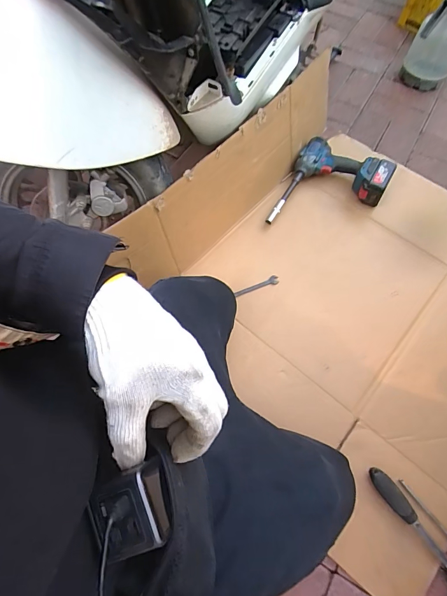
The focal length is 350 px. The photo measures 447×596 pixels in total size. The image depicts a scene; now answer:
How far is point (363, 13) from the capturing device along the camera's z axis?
1382 mm

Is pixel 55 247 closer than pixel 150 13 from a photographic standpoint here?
Yes

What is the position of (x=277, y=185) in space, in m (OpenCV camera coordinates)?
(0.149, -0.310, 0.978)

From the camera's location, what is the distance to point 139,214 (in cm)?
68.4

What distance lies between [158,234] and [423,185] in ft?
2.391

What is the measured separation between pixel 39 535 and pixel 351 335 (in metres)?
0.714

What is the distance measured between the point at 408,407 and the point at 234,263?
49.2cm

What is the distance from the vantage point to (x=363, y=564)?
2.027 feet

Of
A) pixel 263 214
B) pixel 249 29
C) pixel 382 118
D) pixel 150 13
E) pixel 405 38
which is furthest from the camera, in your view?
pixel 405 38

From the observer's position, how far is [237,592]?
1.218 ft

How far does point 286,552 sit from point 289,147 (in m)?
0.903

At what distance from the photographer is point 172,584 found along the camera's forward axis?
10.78 inches

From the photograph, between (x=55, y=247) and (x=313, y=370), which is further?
(x=313, y=370)

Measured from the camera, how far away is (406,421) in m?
0.720

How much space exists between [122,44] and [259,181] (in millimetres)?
523

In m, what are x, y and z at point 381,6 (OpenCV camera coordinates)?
(0.629, -1.163, 1.414)

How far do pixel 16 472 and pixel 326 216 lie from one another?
904 millimetres

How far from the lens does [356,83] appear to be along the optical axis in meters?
1.210

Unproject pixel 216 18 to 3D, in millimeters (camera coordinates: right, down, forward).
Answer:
(-16, -616, 779)

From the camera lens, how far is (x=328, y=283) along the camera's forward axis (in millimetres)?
860

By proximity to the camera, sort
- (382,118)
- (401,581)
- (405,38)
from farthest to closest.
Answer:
(405,38), (382,118), (401,581)

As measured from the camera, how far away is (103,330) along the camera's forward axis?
26.1cm

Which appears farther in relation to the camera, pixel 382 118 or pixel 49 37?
pixel 382 118
